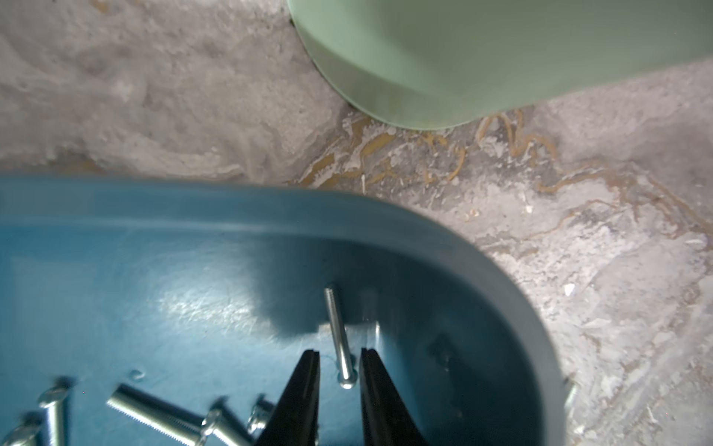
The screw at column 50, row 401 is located 12.1 cm from the end effector's fingertips.
